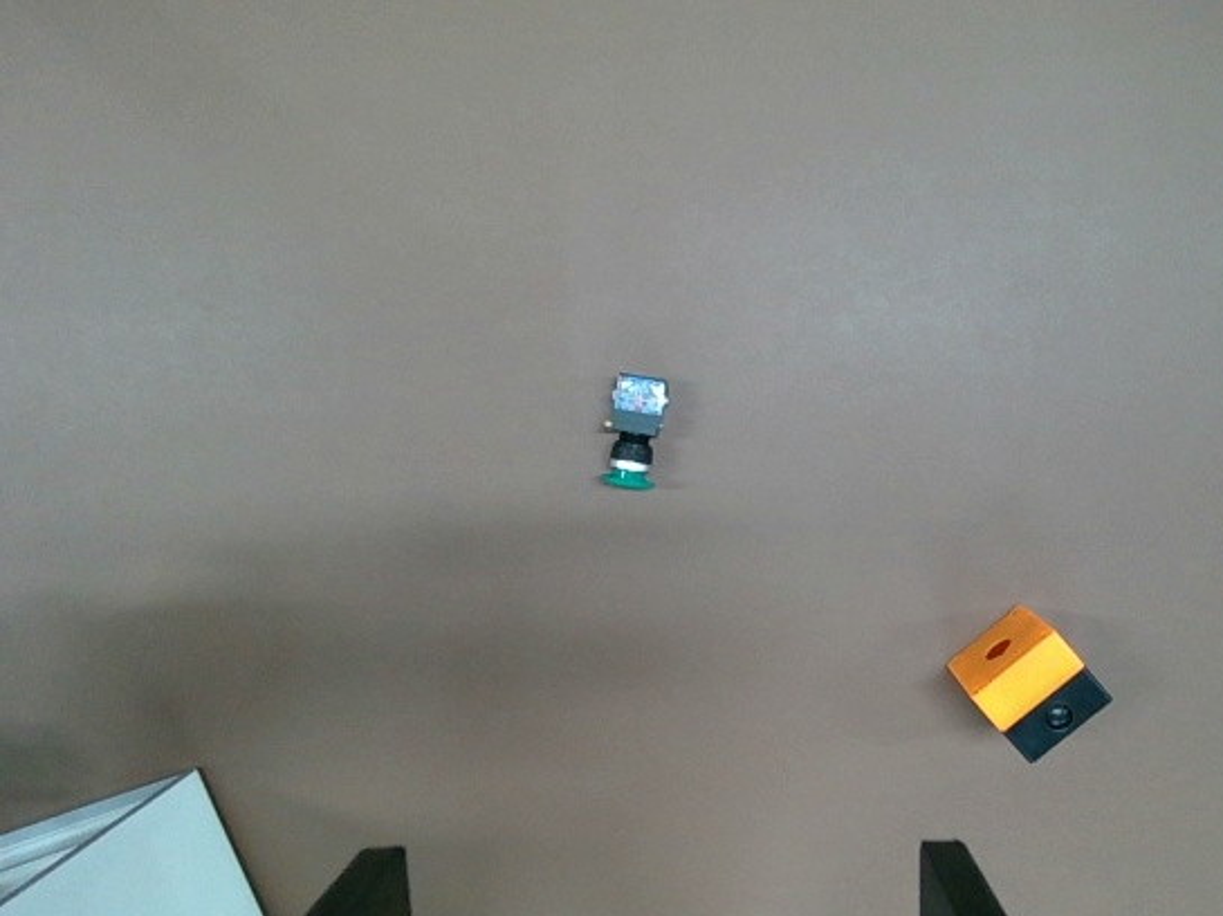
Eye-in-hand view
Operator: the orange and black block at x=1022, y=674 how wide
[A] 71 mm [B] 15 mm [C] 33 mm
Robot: A
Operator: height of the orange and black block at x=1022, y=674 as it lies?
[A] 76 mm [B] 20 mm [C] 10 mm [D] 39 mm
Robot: A
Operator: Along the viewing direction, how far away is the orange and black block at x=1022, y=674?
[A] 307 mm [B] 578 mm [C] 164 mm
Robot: B
